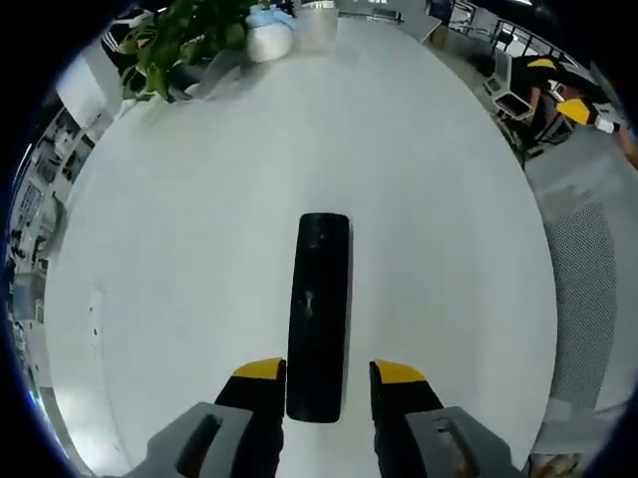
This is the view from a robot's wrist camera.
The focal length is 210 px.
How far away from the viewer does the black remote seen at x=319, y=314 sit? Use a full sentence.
The z-distance from the camera to the black remote seen at x=319, y=314 is 13.8 centimetres.

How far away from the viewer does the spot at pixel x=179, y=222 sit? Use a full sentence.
The z-distance from the camera to the spot at pixel x=179, y=222 is 17.8 centimetres.

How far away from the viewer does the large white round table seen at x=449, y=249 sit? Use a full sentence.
The z-distance from the camera to the large white round table seen at x=449, y=249 is 16.7 centimetres.

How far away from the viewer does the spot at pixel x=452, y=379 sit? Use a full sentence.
The z-distance from the camera to the spot at pixel x=452, y=379 is 13.3 centimetres.

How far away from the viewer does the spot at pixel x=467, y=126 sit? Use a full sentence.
The z-distance from the camera to the spot at pixel x=467, y=126 is 22.1 centimetres.

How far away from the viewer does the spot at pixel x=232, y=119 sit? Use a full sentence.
The z-distance from the camera to the spot at pixel x=232, y=119 is 22.5 centimetres.

